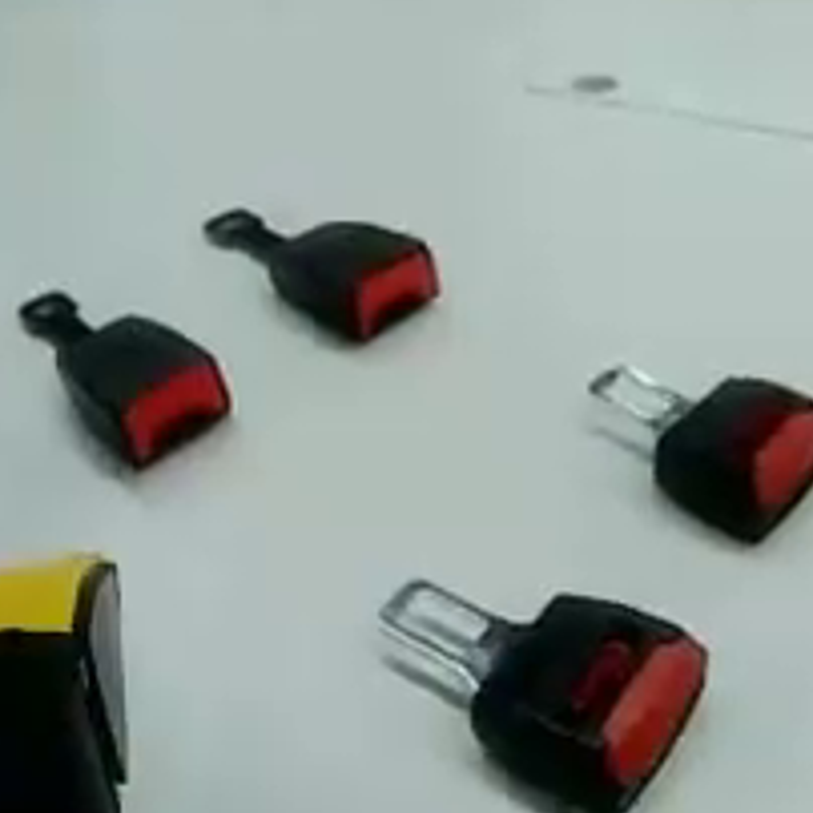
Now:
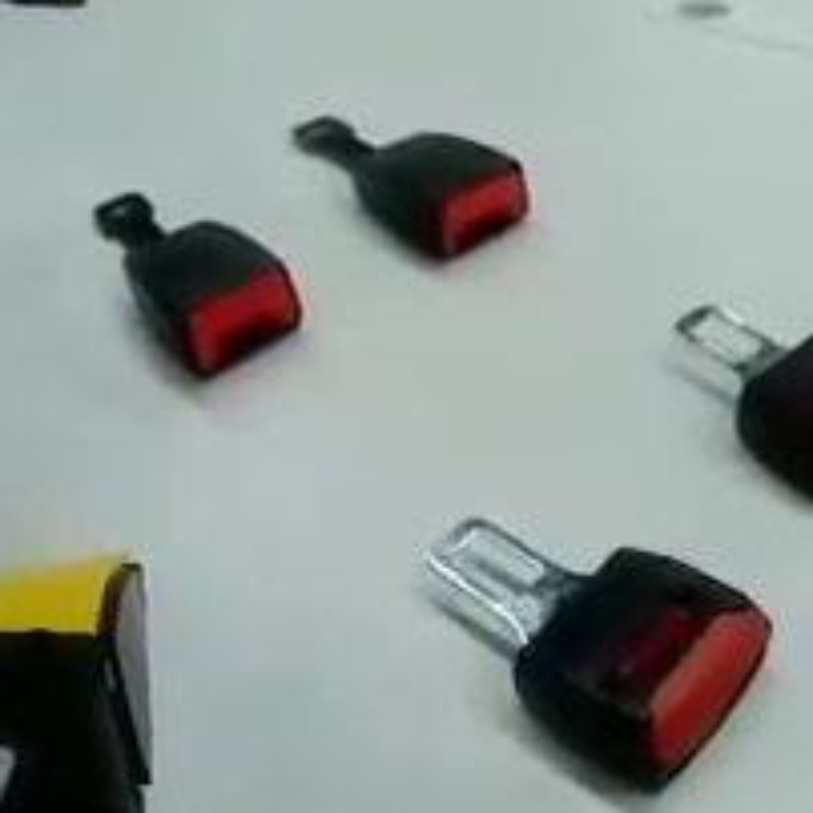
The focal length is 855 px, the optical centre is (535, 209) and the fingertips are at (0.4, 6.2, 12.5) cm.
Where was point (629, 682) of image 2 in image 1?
[581, 714]
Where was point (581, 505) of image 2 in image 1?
[512, 556]
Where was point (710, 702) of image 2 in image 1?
[659, 728]
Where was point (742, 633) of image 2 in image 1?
[681, 663]
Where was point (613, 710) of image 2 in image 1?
[569, 741]
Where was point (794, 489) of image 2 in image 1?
[715, 529]
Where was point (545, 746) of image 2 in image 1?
[504, 783]
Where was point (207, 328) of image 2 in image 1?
[141, 419]
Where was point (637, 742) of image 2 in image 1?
[594, 770]
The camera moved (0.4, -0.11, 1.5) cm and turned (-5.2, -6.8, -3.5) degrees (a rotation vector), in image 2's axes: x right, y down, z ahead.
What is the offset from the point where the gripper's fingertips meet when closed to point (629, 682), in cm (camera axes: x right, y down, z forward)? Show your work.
Same point in image 1: (581, 714)
Lens distortion: too large to triangulate
Depth ~ 16.4 cm
Right of the camera ~ 2.0 cm
Down from the camera ~ 10.3 cm
Offset = (right, down, depth) - fingertips = (2.0, 10.3, 16.4) - (0.4, 6.2, 12.5) = (1.6, 4.1, 3.9) cm
Between the fingers? no
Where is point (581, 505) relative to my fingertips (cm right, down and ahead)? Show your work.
Same point in image 1: (512, 556)
Lens distortion: too large to triangulate
Depth ~ 24.2 cm
Right of the camera ~ 1.4 cm
Down from the camera ~ 8.8 cm
Offset = (right, down, depth) - fingertips = (1.4, 8.8, 24.2) - (0.4, 6.2, 12.5) = (1.0, 2.6, 11.7) cm
Between the fingers? no
